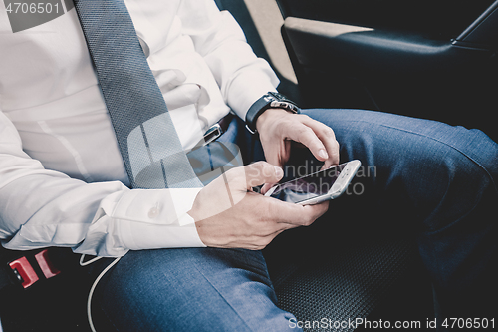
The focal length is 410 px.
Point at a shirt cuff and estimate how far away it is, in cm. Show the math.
Pixel: (156, 219)
Edge pixels: (113, 218), (193, 220)
Size in pixels = √((193 - 113)² + (220 - 218)²) = 80 px
Physical size ≈ 8.8 cm
Depth = focal length × physical size / size in pixels = 410 × 8.8 / 80 = 45.1 cm
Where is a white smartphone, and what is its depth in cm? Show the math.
Pixel: (317, 185)
Edge pixels: (265, 195), (359, 167)
Size in pixels = √((359 - 265)² + (195 - 167)²) = 98 px
Physical size ≈ 11.8 cm
Depth = focal length × physical size / size in pixels = 410 × 11.8 / 98 = 49.4 cm
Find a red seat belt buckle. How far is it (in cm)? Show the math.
Pixel: (24, 271)
Edge pixels: (16, 259), (32, 284)
Size in pixels = √((32 - 16)² + (284 - 259)²) = 30 px
Physical size ≈ 3.2 cm
Depth = focal length × physical size / size in pixels = 410 × 3.2 / 30 = 43.7 cm
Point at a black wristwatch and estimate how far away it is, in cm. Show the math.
Pixel: (267, 105)
Edge pixels: (246, 118), (289, 99)
Size in pixels = √((289 - 246)² + (118 - 99)²) = 47 px
Physical size ≈ 6.8 cm
Depth = focal length × physical size / size in pixels = 410 × 6.8 / 47 = 59.3 cm
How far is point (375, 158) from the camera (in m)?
0.529
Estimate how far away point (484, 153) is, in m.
0.482
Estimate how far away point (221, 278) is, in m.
0.438
